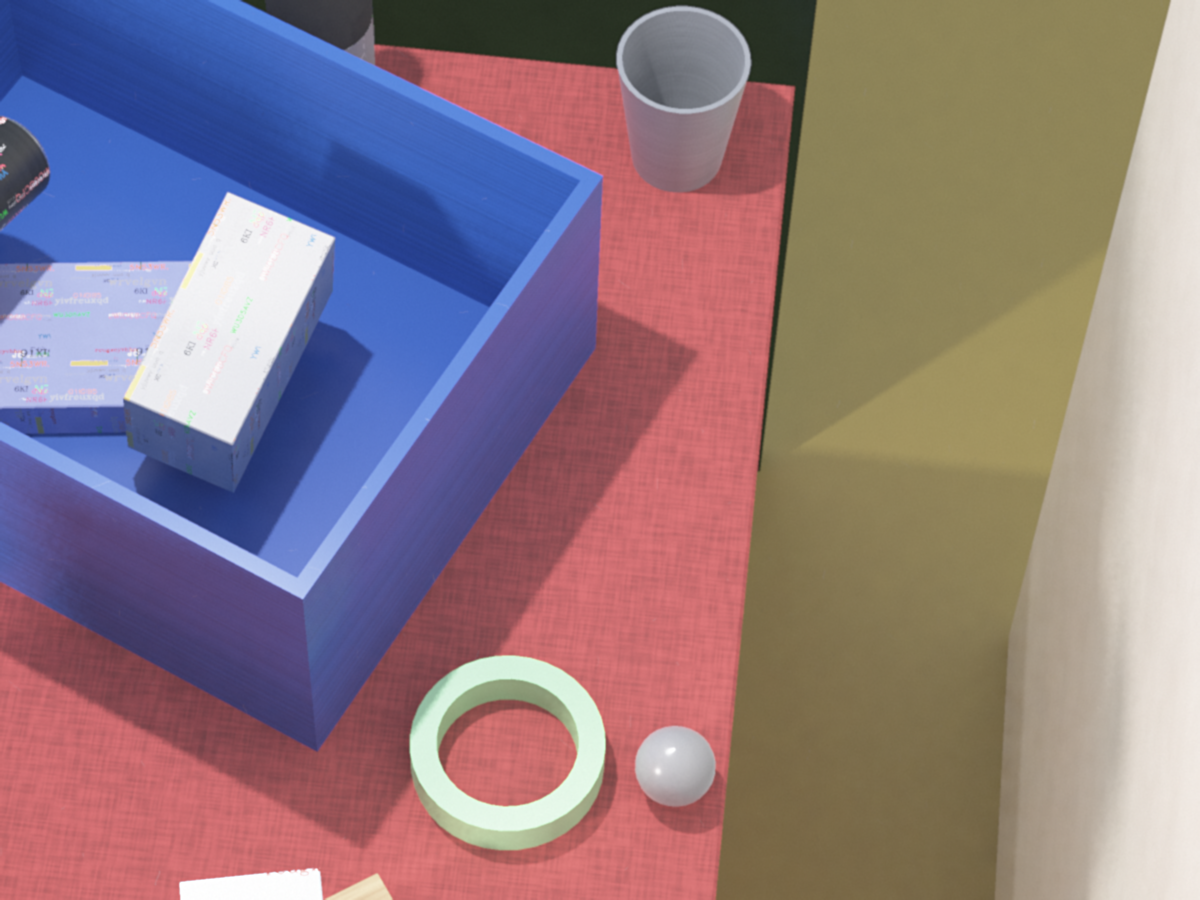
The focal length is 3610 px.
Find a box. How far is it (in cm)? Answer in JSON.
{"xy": [229, 342], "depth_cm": 194.4}
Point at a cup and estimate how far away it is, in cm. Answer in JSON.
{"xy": [681, 94], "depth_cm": 214.2}
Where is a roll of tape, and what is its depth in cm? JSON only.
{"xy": [501, 686], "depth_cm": 194.6}
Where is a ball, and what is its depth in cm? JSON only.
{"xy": [675, 766], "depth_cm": 189.6}
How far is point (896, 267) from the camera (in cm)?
292.7
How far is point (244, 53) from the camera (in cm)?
201.1
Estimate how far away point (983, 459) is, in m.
2.834
